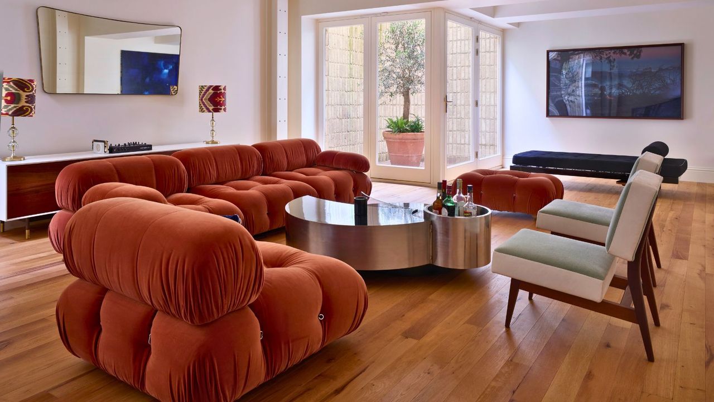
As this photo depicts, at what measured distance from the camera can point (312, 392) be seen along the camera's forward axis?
238 cm

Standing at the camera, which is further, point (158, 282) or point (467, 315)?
point (467, 315)

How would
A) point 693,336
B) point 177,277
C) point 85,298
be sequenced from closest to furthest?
1. point 177,277
2. point 85,298
3. point 693,336

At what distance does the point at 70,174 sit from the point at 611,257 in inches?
146

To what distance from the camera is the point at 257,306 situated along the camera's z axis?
7.45 feet

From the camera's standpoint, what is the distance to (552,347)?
2830 mm

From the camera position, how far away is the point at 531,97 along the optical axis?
378 inches

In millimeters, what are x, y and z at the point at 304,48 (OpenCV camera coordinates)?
(-742, -2140, 8164)

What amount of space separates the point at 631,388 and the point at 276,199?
3.34 m

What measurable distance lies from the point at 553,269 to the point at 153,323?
1.80m

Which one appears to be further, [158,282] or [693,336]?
[693,336]

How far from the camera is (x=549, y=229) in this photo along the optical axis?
3850 millimetres

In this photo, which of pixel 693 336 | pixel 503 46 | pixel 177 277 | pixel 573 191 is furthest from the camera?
pixel 503 46

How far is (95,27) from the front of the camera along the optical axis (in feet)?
19.1

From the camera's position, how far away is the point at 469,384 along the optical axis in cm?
245

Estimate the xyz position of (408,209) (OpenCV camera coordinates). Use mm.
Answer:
(384, 65, 4363)

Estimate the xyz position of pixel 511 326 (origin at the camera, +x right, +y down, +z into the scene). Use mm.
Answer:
(824, 672, 3098)

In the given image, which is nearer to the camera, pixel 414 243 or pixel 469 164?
pixel 414 243

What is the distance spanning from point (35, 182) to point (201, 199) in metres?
1.55

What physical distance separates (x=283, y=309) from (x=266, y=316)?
75 mm

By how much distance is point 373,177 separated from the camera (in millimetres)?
8445

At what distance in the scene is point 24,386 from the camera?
2.43 m

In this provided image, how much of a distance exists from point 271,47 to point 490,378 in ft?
20.6
